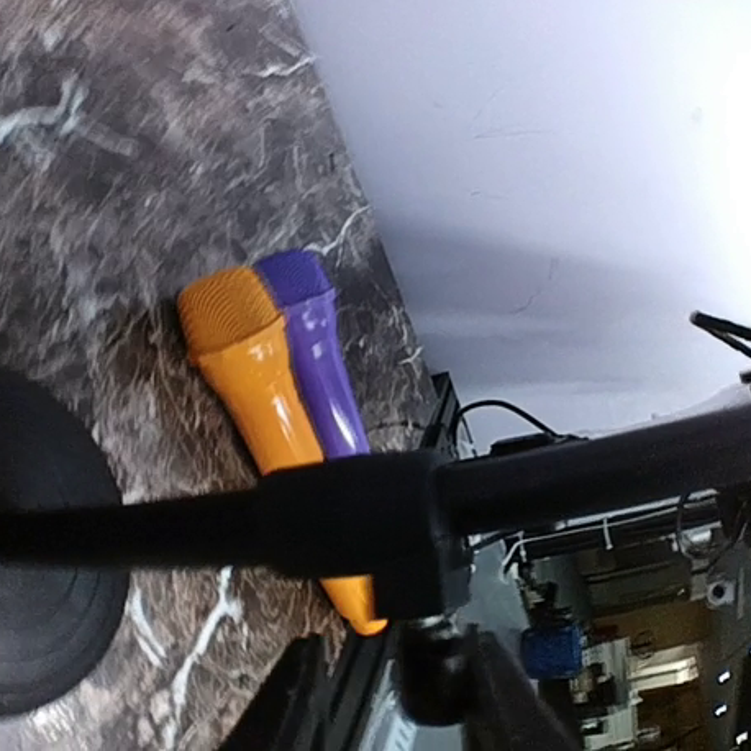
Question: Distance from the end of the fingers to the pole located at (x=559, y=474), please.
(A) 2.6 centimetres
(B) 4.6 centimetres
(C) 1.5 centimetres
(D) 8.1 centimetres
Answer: B

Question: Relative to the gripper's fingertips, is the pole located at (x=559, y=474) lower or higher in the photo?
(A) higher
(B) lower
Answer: A

